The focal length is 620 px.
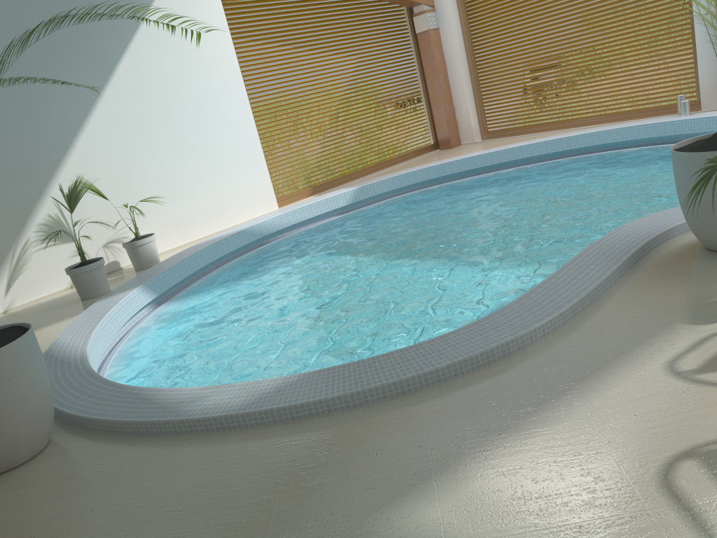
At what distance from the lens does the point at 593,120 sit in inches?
404

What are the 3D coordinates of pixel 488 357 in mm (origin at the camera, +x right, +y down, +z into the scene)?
(642, 438, 3067)

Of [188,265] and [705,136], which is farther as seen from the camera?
[188,265]

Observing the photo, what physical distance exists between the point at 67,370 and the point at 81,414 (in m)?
0.94

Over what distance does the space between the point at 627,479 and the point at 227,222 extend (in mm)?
7608

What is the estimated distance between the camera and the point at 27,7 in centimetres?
714

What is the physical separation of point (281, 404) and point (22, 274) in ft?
18.1

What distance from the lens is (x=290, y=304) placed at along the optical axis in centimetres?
569

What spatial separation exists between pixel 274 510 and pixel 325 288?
3.64 meters

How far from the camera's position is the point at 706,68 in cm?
864

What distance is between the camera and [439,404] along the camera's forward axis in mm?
2818

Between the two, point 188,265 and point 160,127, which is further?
point 160,127

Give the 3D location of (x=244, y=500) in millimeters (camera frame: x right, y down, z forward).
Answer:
(-452, 919, 2466)

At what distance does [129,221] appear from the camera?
804cm

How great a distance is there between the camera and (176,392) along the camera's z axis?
3.47 meters

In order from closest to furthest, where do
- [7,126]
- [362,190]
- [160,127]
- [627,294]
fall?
[627,294] < [7,126] < [160,127] < [362,190]

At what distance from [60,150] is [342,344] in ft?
16.3

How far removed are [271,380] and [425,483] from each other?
1257 millimetres

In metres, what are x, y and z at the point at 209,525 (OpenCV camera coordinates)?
(-0.57, 0.98, 2.37)

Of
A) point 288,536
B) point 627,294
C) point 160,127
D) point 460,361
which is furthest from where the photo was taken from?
point 160,127

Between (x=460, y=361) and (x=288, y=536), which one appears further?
(x=460, y=361)

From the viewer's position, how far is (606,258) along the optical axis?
3885mm

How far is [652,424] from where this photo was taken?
2.31m
